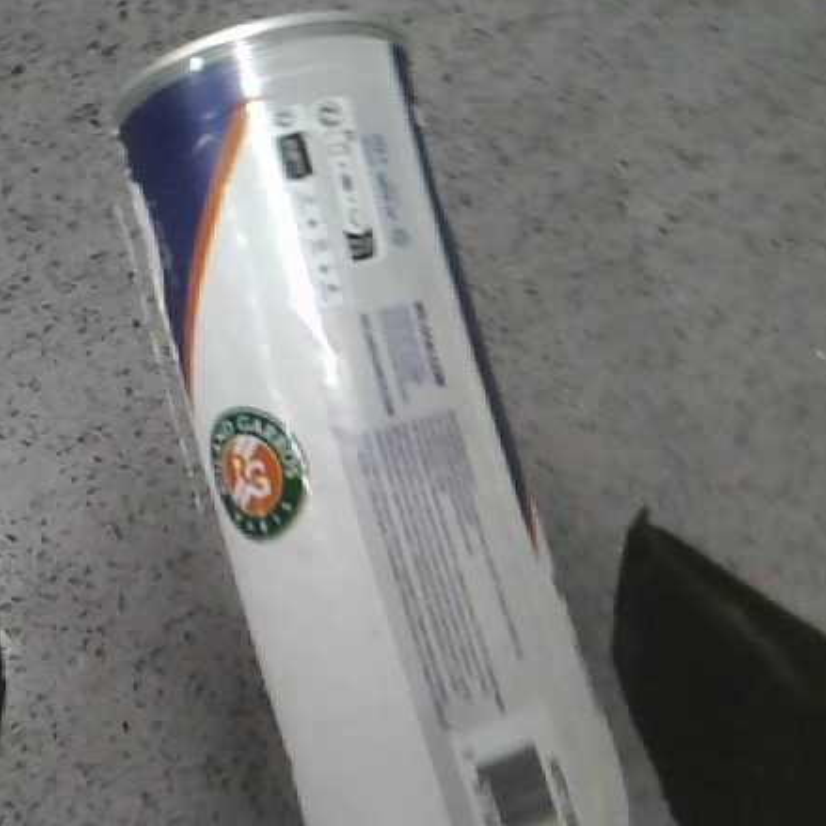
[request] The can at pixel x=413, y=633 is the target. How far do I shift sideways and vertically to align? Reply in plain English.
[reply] Move the gripper 2.1 centimeters right and 4.8 centimeters down.
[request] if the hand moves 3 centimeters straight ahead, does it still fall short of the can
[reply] Yes.
